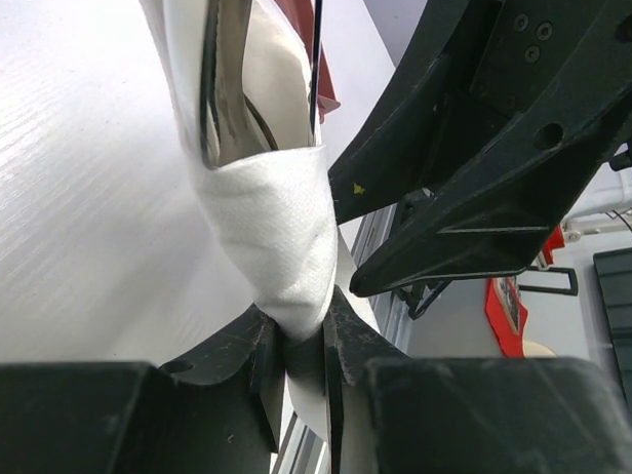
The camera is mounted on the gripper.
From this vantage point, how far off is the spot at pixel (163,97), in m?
0.237 metres
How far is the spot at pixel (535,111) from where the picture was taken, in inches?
4.8 inches
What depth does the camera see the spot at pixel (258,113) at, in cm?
9.4 centimetres
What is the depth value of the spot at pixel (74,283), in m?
0.175 metres
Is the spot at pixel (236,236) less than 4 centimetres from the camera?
no
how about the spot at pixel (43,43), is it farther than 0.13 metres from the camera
yes
